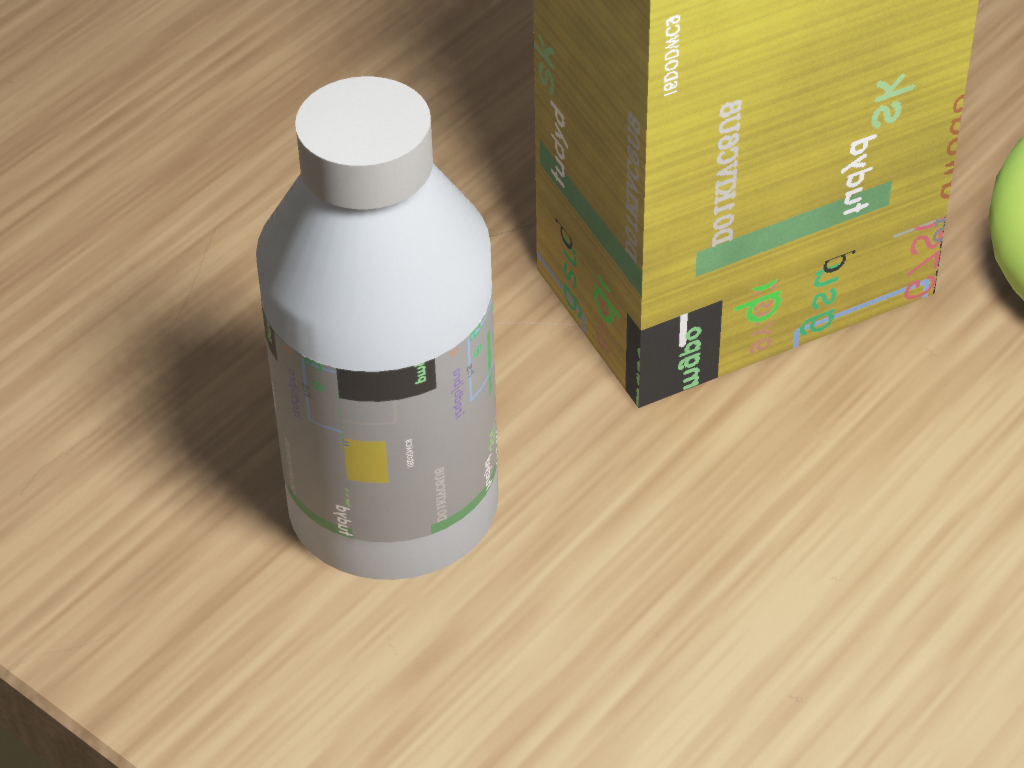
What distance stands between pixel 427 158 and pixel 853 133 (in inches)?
5.13

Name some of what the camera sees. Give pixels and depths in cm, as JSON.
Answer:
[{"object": "bottle", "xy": [380, 339], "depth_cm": 56.6}]

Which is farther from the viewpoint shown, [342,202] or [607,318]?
[607,318]

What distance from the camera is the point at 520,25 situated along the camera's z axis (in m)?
0.779

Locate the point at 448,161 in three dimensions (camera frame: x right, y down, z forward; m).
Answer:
(-0.019, -0.066, 0.737)

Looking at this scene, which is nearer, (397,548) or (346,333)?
(346,333)

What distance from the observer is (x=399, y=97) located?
55.9 cm

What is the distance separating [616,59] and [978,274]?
0.509ft

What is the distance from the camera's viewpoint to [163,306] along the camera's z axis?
0.698m

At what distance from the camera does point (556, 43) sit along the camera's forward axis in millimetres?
630

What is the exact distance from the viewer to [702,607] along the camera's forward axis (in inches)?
24.50

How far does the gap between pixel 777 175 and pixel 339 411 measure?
0.130 m

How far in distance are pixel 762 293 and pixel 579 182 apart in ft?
0.187

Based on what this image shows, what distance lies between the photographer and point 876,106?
0.629 metres

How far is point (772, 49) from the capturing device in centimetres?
59.7

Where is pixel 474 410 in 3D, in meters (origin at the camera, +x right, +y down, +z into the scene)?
(-0.009, 0.006, 0.601)

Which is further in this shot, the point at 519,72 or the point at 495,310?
the point at 519,72

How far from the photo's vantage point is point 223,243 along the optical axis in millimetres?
715
